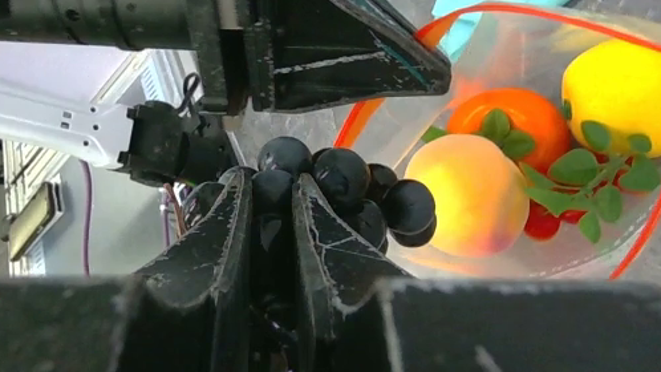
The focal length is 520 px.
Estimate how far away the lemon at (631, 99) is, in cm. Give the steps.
Actual size ≈ 6.6 cm
Endpoints: (620, 151), (643, 46)
Size in pixels = sqrt((643 - 620)^2 + (151 - 46)^2) = 107 px
Depth = focal length * actual size / size in pixels = 520 * 6.6 / 107 = 32.1 cm
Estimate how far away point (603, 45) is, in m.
0.329
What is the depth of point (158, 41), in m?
0.205
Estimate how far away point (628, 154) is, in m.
0.314
